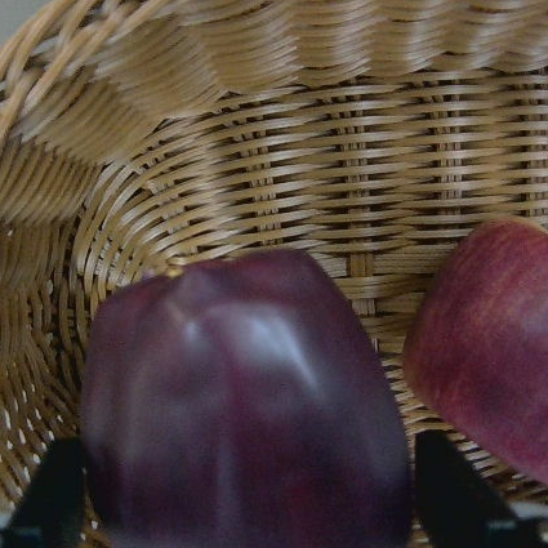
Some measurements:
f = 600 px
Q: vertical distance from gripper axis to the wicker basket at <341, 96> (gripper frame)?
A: Up 4.0 inches.
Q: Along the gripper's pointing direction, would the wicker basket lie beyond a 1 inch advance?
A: Yes.
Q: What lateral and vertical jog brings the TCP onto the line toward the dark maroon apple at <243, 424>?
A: Left 0.1 inches, up 0.8 inches.
